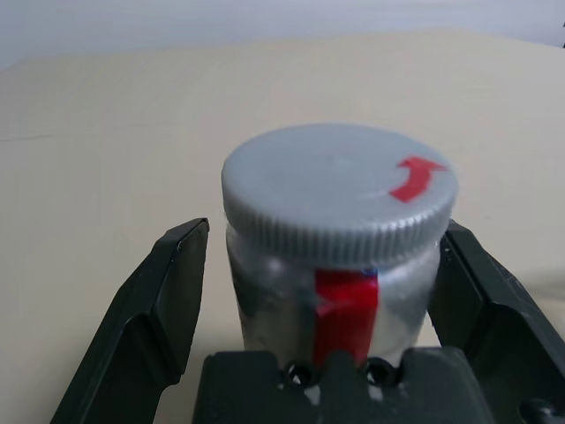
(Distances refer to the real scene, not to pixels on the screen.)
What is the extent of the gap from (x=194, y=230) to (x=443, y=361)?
0.257ft

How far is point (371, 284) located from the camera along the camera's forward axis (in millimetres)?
70

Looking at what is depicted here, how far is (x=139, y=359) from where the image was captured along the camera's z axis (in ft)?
0.256

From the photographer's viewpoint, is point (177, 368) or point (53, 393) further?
point (53, 393)

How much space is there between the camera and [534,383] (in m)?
0.068

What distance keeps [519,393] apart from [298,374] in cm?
4.6

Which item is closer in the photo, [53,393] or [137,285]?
[137,285]

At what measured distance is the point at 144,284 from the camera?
0.277ft

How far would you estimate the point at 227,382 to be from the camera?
2.38 inches

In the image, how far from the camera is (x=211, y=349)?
16.4 centimetres

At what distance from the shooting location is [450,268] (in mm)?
93

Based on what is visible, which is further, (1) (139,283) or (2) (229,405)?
(1) (139,283)

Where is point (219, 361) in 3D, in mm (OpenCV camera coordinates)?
(-12, 27, 64)

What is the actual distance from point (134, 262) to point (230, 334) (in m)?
0.086

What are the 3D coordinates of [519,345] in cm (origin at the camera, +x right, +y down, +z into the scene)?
(4.8, 2.8, 7.2)

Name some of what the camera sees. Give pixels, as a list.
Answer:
- bottle [341,238]

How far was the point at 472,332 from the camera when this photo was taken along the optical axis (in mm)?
82

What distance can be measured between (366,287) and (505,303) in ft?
0.106
